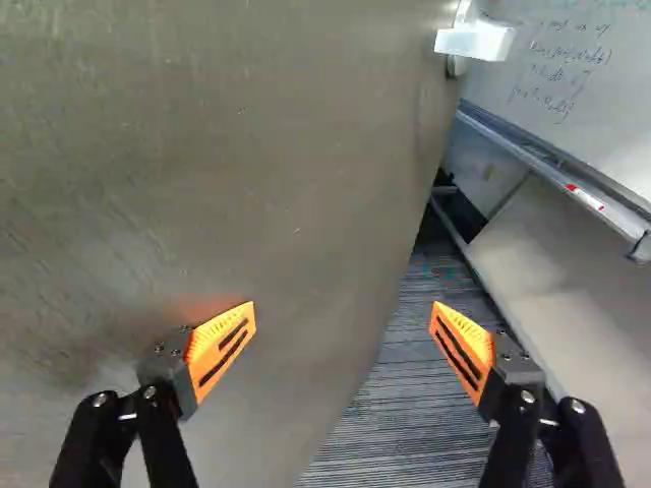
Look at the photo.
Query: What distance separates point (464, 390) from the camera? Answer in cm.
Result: 92.5
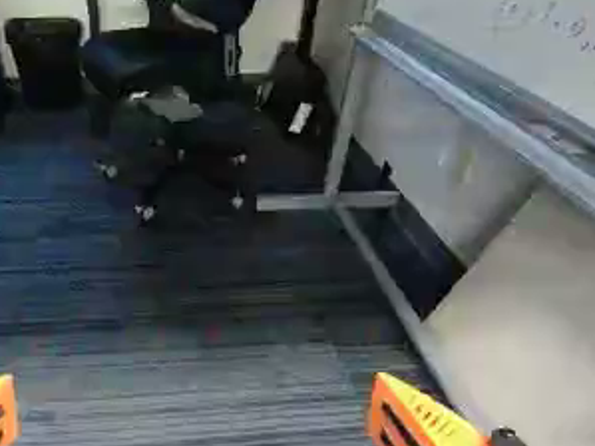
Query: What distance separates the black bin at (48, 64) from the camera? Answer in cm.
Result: 234.4
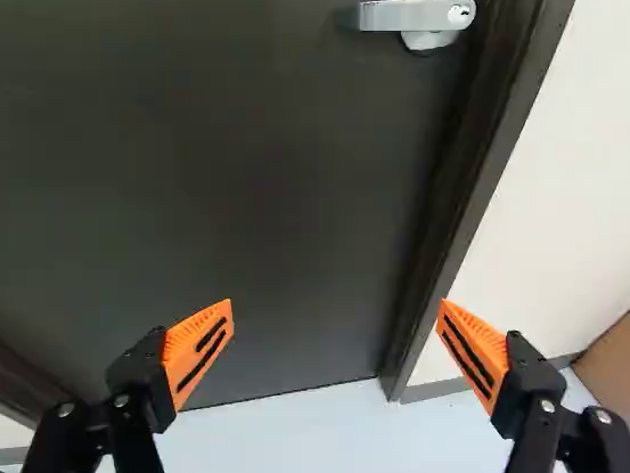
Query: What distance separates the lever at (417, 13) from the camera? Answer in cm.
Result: 27.1
